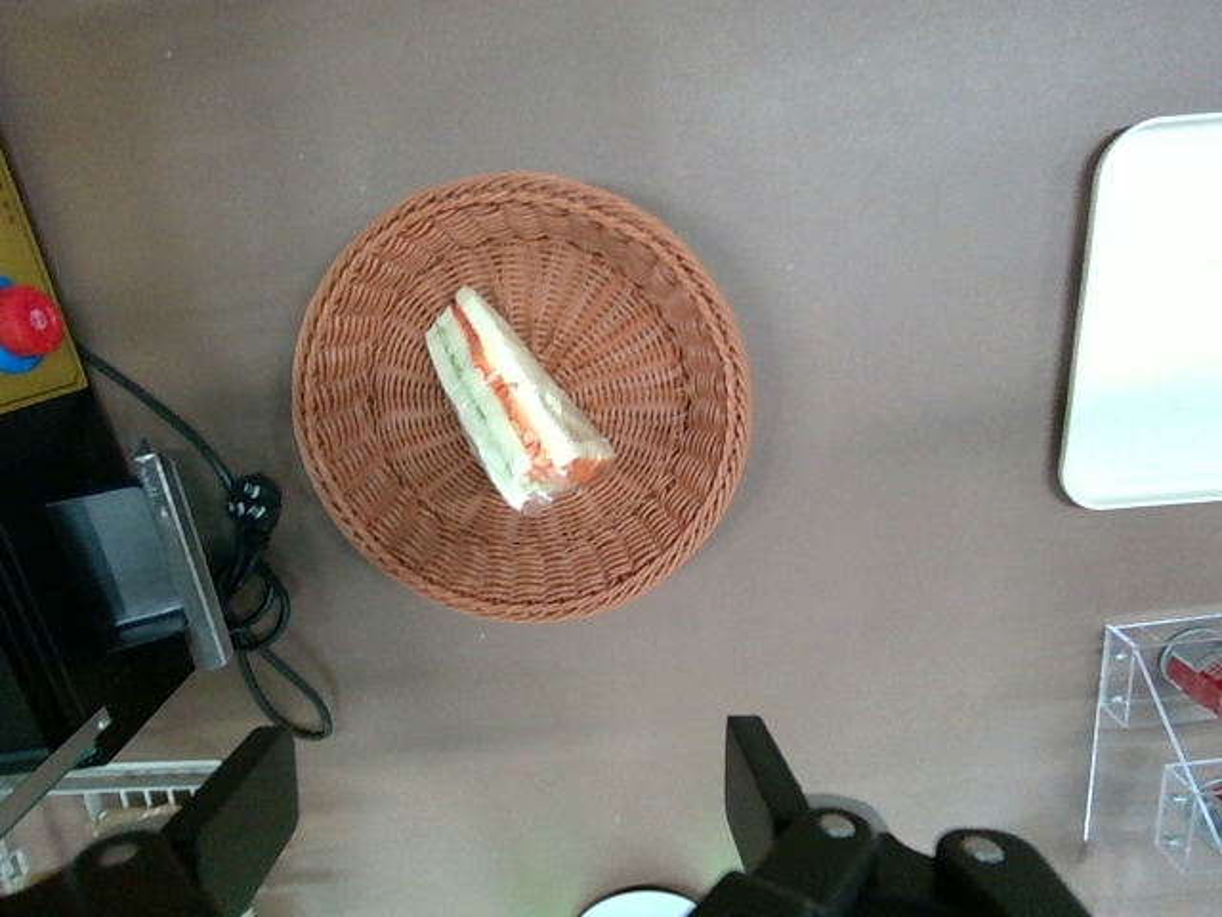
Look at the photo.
Can you tell whether the basket is broader than 20in? Write 1 for yes and 0 for no. Answer: 0
I need to know which of the basket and the sandwich is farther from the camera. Answer: Of the basket and the sandwich, the one farther from the camera is the basket.
Please compute the straight-line distance between the basket at [631, 516] and the sandwich at [512, 398]. Answer: The distance of the basket from the sandwich is about 5.8in.
